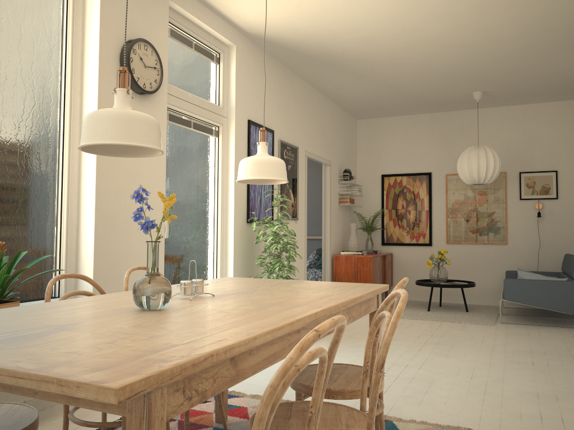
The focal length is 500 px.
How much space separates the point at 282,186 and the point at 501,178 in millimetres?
3629

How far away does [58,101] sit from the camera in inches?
118

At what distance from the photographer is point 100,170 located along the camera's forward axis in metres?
3.07

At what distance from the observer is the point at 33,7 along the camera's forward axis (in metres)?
2.86

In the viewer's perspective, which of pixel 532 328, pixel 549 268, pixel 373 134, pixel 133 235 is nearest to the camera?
pixel 133 235

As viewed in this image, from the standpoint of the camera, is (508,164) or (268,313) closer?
(268,313)

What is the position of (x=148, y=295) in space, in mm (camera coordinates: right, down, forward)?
(-413, 253, 1486)

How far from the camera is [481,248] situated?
731cm

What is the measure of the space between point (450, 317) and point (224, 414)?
13.4 feet

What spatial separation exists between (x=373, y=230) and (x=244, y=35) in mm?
3997

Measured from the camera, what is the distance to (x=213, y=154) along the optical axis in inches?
175

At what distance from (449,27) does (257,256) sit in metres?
2.80

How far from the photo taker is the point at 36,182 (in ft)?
9.38

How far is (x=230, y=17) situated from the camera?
172 inches

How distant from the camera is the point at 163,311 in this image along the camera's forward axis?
4.94 feet

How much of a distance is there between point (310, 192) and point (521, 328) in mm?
4098

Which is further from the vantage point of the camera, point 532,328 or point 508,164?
point 508,164

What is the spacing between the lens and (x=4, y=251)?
2.47m

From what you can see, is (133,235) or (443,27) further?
(443,27)

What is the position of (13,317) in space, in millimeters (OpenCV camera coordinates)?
(-758, 294, 1378)

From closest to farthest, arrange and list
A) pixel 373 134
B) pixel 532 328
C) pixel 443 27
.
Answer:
pixel 443 27
pixel 532 328
pixel 373 134

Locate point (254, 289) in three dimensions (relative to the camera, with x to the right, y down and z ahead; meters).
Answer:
(-0.14, 0.33, 2.13)

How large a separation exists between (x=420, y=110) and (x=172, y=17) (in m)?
4.65
